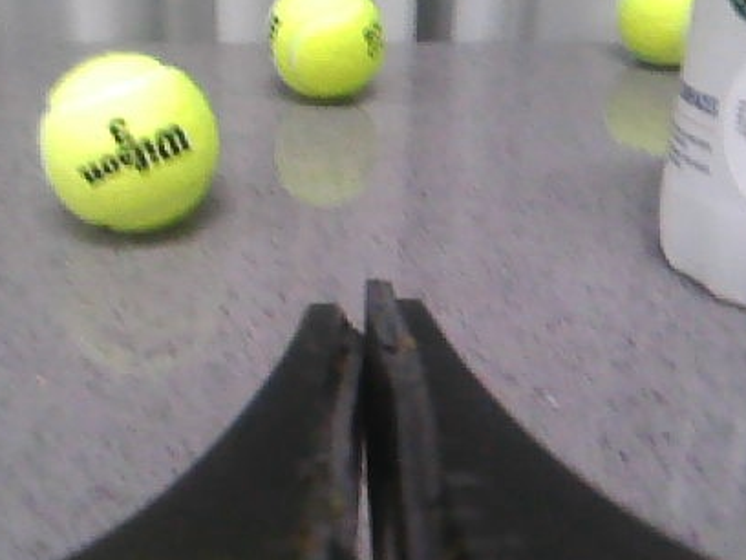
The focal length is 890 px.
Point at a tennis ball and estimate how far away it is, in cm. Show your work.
Pixel: (128, 141)
Opposite edges: (43, 117), (214, 166)
Size in the image = sqrt((214 - 43)^2 + (166 - 117)^2) = 178 px
True size ≈ 6.7 cm
Distance from the camera = focal length * true size / size in the image = 890 * 6.7 / 178 = 33.5 cm
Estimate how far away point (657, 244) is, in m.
0.365
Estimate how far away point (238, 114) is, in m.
0.499
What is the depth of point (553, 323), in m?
0.308
